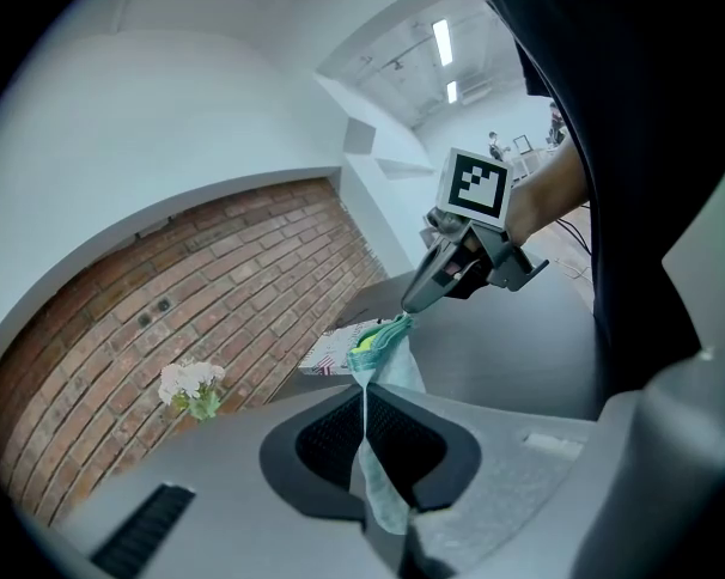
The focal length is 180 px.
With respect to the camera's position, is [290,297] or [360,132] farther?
[360,132]

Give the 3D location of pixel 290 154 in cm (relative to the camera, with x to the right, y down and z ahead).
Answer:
(-33.3, -62.0, 69.5)

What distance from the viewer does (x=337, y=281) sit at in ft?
3.001

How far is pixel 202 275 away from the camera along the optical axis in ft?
1.567

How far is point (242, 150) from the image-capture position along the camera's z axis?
1.702 ft

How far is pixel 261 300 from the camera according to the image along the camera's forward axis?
61.1 cm

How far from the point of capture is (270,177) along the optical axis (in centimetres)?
63.9

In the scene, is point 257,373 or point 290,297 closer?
point 257,373

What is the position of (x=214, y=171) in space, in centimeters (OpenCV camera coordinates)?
(-47.9, -38.4, 43.4)

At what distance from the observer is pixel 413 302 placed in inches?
8.31

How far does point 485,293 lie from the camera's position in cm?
42.8

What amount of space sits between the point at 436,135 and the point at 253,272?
4.789 metres

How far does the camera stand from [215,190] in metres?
0.470

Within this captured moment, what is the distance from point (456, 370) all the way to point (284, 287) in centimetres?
64.5

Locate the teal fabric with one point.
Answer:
(384, 355)

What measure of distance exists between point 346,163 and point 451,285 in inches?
43.31

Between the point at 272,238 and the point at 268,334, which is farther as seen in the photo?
the point at 272,238

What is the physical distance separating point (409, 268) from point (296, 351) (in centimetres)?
86.0
